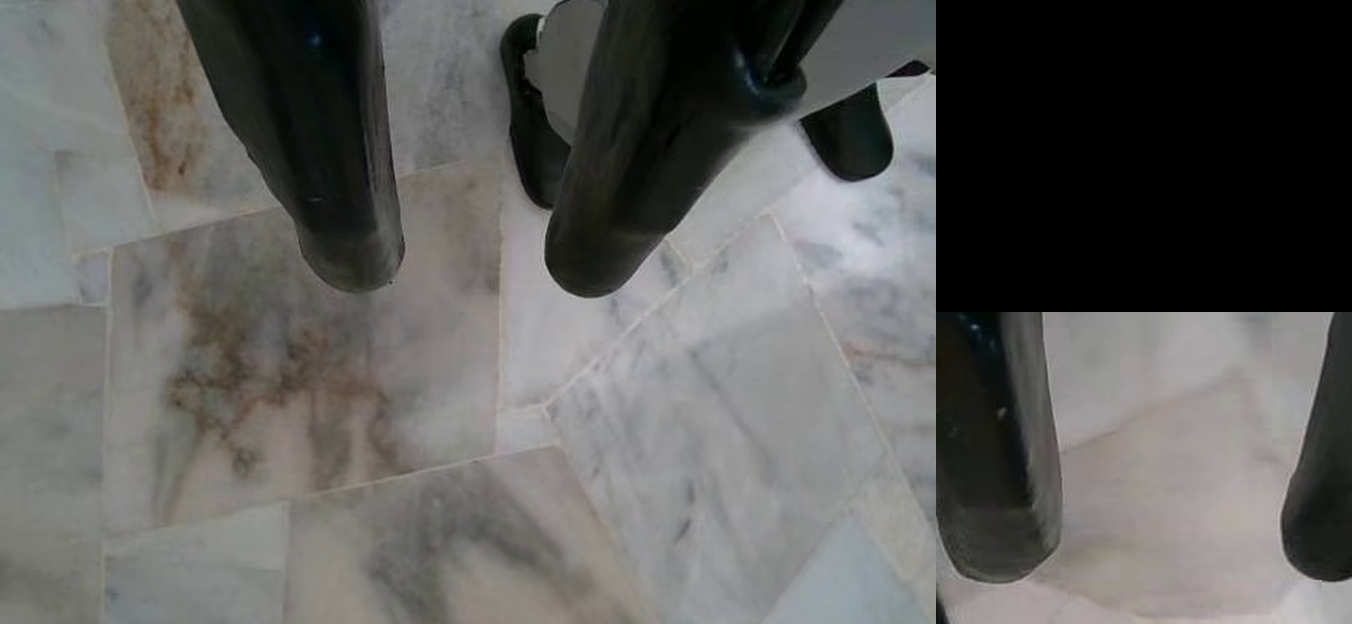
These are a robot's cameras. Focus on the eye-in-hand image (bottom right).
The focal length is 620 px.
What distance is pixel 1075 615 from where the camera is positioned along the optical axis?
1.980ft

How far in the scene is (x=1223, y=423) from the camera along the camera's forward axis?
2.233 feet

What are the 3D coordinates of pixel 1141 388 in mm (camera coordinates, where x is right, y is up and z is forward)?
(-3, 81, 665)

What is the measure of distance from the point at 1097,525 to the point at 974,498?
0.557 m

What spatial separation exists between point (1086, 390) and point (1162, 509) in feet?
0.474

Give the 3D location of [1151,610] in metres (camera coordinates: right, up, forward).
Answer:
(0.007, -0.146, 0.622)

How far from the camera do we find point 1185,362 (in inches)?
26.88

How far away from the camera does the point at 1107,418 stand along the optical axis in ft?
2.131

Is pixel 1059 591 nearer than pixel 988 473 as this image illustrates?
No

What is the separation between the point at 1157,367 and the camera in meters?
0.673

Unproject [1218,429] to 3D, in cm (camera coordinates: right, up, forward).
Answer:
(7.9, 3.9, 67.8)

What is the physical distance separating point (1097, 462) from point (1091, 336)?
13.1 centimetres

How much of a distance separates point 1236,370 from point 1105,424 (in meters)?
0.158

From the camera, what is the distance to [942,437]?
0.205 feet

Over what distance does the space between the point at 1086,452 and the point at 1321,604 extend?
30.1cm

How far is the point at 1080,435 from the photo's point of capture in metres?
0.640

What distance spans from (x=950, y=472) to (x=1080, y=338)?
608 millimetres

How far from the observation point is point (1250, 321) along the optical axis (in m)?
0.711

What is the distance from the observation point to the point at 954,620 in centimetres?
57.6

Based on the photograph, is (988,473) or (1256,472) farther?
(1256,472)
